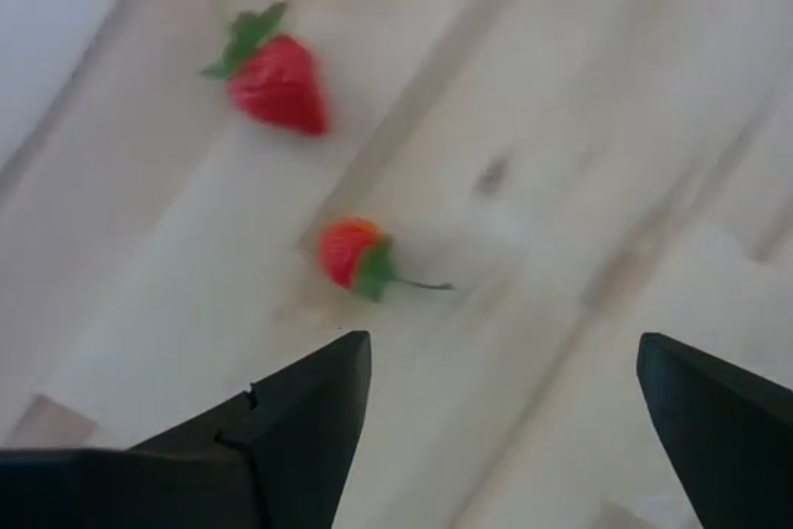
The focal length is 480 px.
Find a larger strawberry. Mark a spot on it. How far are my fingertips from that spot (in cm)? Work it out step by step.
Where the fingertips would meet: pixel (507, 352), depth ≈ 11.0 cm
Larger strawberry: pixel (265, 66), depth ≈ 14.9 cm
Ahead = object depth - fingertip depth = 14.9 - 11.0 = 3.9 cm
Right of the fingertips ≈ -7.3 cm
Down from the fingertips ≈ -8.3 cm
Total distance = sqrt(ahead^2 + right^2 + down^2) = sqrt(3.9^2 + (-7.3)^2 + (-8.3)^2) = 11.7 cm
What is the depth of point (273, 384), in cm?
7.7
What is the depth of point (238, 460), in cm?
5.6
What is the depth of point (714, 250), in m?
0.213
